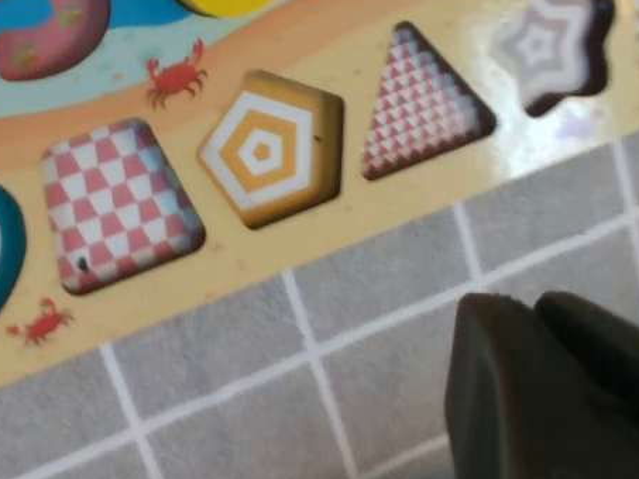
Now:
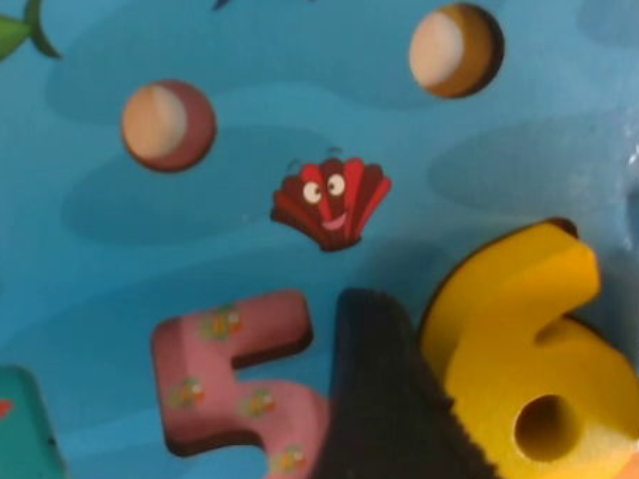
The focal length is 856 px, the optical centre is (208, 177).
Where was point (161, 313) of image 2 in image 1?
out of view
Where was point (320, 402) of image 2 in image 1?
out of view
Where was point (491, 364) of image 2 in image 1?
out of view
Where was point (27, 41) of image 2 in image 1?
out of view
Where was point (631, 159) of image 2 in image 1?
out of view
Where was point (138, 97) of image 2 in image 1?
out of view
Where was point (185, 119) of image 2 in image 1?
out of view
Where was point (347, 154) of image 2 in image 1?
out of view
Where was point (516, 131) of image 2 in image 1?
out of view
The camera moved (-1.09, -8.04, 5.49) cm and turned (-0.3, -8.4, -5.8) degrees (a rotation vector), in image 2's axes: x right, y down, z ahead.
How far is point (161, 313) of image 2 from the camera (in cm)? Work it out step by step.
Same point in image 1: out of view, so can't triangulate
Estimated depth ≈ 11.8 cm
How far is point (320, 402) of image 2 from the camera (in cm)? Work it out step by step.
Same point in image 1: out of view, so can't triangulate
Estimated depth ≈ 12.4 cm
